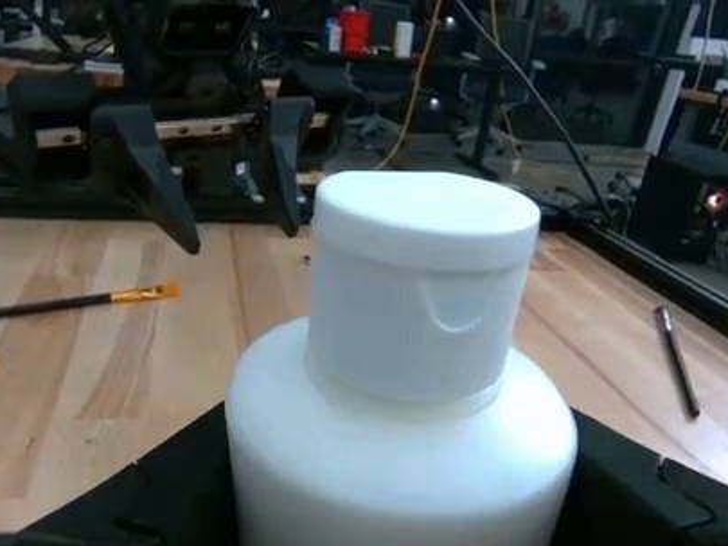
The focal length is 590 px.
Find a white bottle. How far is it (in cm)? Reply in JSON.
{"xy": [398, 431], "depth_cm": 7.3}
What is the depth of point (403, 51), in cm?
378.6
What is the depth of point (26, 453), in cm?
25.2
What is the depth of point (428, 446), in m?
0.072
